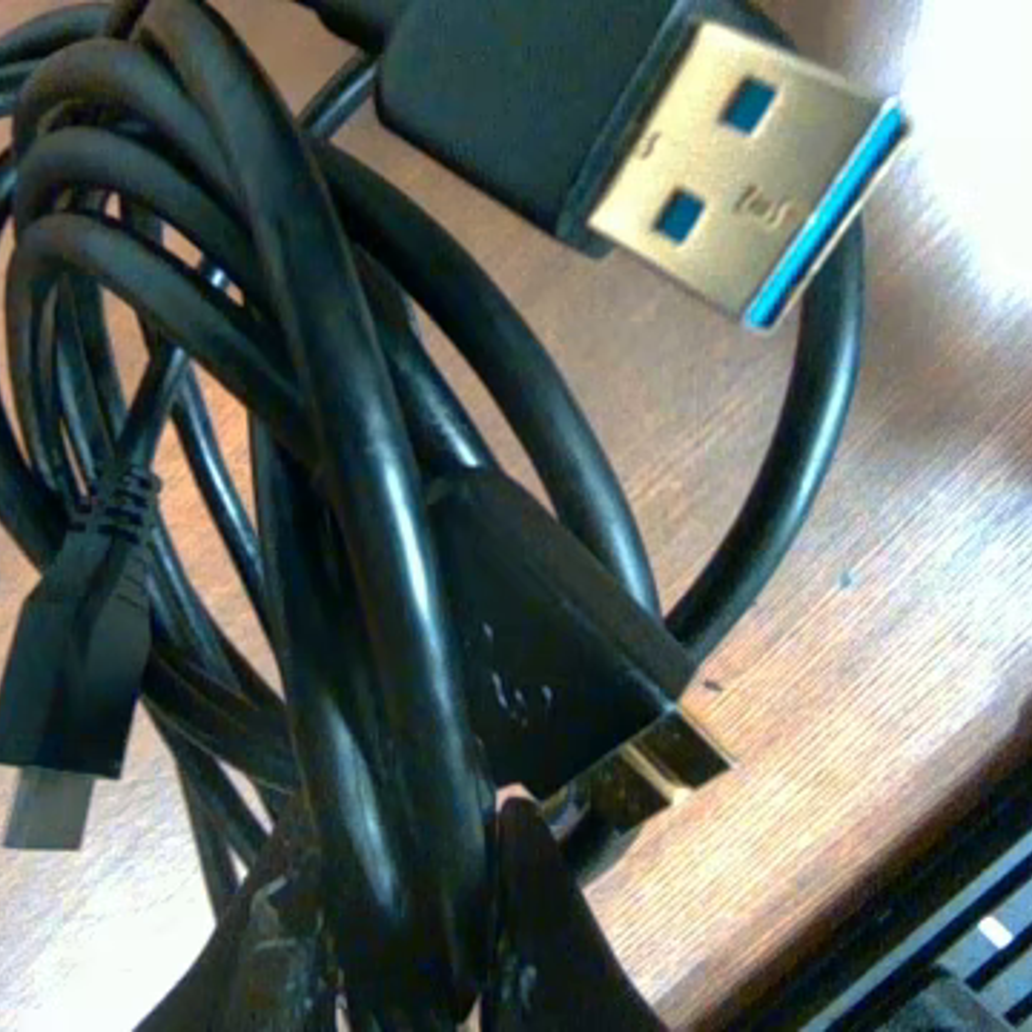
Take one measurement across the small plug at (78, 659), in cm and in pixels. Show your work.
True size: about 1.7 cm
Edges: (13, 644), (142, 674)
Apparent size = sqrt((142 - 13)^2 + (674 - 644)^2) = 132 px
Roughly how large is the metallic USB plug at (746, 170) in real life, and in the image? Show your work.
True size: about 2.3 cm
Edges: (680, 279), (812, 64)
Apparent size = sqrt((812 - 680)^2 + (279 - 64)^2) = 252 px
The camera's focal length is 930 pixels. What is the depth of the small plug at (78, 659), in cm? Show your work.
Depth = focal length * true size / apparent size = 930 * 1.7 / 132 = 12.0 cm
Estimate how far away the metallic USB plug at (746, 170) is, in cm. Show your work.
Depth = focal length * true size / apparent size = 930 * 2.3 / 252 = 8.5 cm
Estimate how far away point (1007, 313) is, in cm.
25.4
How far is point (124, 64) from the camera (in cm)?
9.6
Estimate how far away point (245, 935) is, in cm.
6.5
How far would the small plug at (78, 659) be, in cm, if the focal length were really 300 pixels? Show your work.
Depth = focal length * true size / apparent size = 300 * 1.7 / 132 = 3.9 cm
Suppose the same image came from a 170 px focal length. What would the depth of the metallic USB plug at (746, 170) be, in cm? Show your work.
Depth = focal length * true size / apparent size = 170 * 2.3 / 252 = 1.6 cm
